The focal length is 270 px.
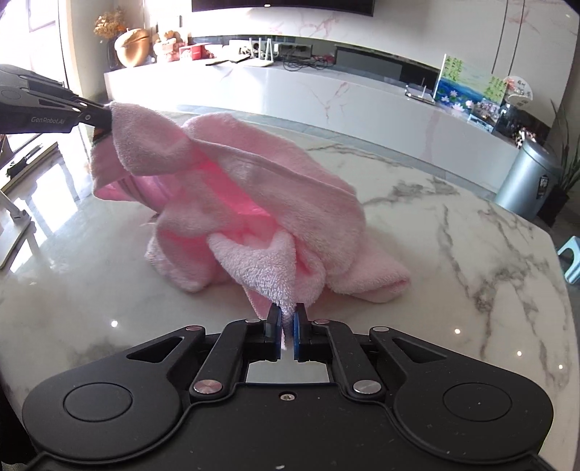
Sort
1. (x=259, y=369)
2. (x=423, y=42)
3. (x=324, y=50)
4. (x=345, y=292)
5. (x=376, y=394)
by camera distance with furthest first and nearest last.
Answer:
(x=324, y=50) > (x=423, y=42) > (x=345, y=292) > (x=259, y=369) > (x=376, y=394)

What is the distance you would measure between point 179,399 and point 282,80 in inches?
58.58

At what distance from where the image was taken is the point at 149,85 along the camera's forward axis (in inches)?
61.04

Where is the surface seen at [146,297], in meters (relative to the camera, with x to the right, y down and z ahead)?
(-0.133, 0.049, 0.224)

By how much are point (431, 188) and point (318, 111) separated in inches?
43.60

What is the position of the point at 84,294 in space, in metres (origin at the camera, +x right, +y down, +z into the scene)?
(-0.210, 0.051, 0.217)

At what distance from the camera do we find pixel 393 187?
0.354 meters

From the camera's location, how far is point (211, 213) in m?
0.203

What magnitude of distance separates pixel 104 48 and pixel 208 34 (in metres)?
1.090

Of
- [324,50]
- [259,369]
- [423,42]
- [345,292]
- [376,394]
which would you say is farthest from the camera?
[324,50]

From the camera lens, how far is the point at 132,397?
0.047 meters

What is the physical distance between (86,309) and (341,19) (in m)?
1.600

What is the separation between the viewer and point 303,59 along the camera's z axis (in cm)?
130.5

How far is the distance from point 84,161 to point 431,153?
1.389 metres

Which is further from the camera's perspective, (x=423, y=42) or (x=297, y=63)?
(x=297, y=63)

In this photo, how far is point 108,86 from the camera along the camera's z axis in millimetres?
1677

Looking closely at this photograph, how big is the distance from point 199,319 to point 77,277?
15.9 centimetres

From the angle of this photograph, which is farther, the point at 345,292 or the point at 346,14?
the point at 346,14

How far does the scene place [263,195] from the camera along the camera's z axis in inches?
7.61

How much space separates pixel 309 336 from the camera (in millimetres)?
96

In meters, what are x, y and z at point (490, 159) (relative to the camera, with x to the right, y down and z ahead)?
(1.000, -0.421, 1.025)

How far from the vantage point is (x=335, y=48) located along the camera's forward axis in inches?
47.39

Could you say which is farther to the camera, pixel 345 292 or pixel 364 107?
pixel 364 107
